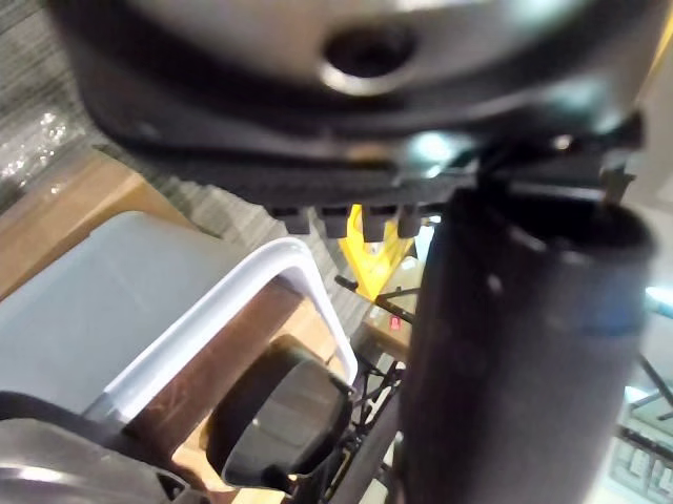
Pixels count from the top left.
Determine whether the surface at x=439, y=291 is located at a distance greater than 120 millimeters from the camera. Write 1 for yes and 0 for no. 0
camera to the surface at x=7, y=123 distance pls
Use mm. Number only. 502
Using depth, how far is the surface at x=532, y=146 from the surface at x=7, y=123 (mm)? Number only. 782
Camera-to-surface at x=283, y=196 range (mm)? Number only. 65
